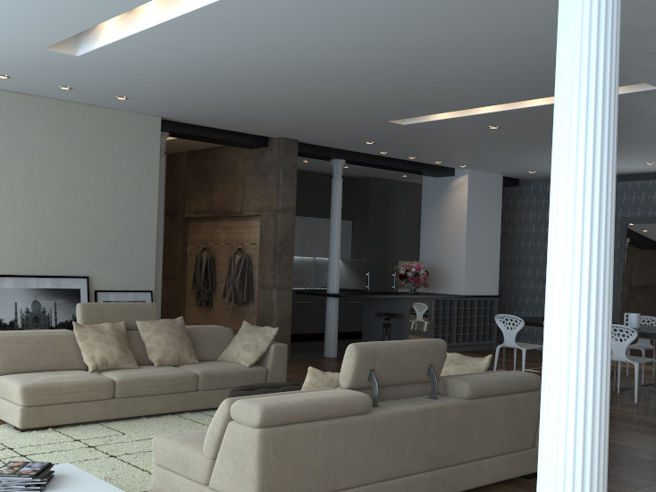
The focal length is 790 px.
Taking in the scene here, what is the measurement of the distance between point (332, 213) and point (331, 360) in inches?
83.7

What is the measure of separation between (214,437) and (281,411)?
420 mm

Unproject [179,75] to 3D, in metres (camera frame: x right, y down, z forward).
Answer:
(-1.32, -1.51, 7.05)

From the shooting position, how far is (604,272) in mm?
2050

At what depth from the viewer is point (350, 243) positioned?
14.9 m

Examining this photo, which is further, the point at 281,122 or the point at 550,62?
the point at 281,122

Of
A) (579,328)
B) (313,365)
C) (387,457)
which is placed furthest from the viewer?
(313,365)

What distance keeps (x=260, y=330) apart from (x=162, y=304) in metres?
5.22

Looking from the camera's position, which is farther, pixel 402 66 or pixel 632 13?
pixel 402 66

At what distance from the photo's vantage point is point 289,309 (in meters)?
10.4

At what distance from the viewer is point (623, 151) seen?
10467 mm

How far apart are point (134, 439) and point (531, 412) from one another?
286cm

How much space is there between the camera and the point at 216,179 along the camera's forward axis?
37.6 ft

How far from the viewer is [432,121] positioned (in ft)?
29.0

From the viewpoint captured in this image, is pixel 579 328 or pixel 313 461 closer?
pixel 579 328

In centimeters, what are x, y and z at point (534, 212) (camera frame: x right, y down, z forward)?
(365, -59, 1409)

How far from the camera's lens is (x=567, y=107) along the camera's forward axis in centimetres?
208

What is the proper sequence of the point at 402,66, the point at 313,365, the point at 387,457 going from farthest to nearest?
the point at 313,365
the point at 402,66
the point at 387,457

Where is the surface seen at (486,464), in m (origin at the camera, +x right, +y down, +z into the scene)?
(0.98, 1.35, 4.87)

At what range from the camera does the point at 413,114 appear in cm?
848

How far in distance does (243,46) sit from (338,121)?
314 cm

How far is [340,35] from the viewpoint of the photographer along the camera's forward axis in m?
5.63

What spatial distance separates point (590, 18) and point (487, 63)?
4.32m
